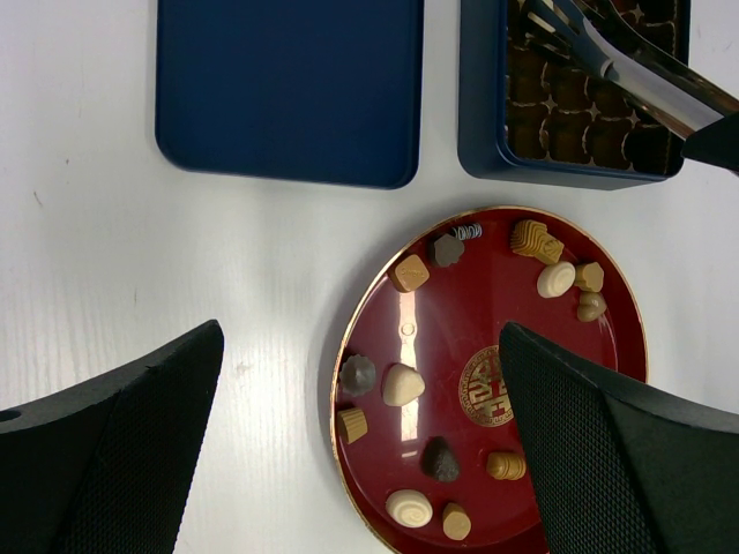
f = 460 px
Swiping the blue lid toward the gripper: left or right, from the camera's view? right
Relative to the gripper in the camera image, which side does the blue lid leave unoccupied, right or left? right
